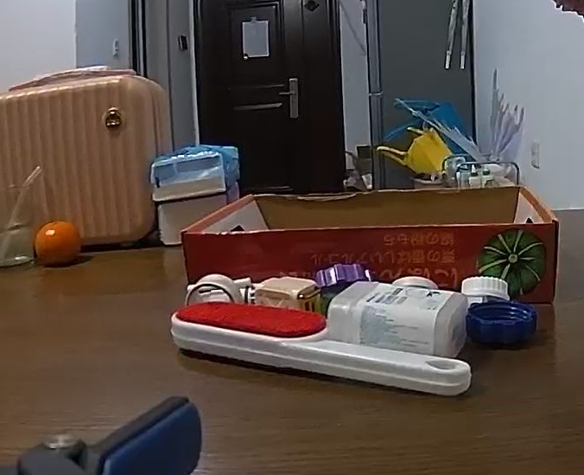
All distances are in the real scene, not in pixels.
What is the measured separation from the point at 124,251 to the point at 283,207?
247 mm

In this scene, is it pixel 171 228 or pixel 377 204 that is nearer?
pixel 377 204

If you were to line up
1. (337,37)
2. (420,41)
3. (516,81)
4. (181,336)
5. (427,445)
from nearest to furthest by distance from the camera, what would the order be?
(427,445) → (181,336) → (516,81) → (420,41) → (337,37)

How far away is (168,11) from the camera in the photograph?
14.887ft

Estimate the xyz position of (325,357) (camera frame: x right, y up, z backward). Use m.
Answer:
(0.020, -0.076, -0.404)

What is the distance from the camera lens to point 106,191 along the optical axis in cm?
86.5

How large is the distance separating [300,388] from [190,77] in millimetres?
4925

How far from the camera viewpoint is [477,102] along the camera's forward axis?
10.449 ft

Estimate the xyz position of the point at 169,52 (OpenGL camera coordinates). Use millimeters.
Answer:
(-939, 1356, -4597)

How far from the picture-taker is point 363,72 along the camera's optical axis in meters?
4.994

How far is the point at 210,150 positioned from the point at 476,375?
58.1 centimetres

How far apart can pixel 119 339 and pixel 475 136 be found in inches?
119.04

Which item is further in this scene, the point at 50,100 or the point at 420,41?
the point at 420,41

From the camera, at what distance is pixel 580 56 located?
1572 mm

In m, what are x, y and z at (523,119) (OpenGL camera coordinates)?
(0.854, 0.447, -2.273)

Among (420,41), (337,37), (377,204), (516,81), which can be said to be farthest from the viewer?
(337,37)

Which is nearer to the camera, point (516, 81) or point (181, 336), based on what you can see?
point (181, 336)

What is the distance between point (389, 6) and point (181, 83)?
2121 mm

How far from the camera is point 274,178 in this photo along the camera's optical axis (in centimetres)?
524.4

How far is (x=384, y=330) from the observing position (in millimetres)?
407

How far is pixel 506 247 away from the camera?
502 millimetres

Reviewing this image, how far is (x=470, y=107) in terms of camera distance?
3.284 meters

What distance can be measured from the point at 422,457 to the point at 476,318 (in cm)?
15.4
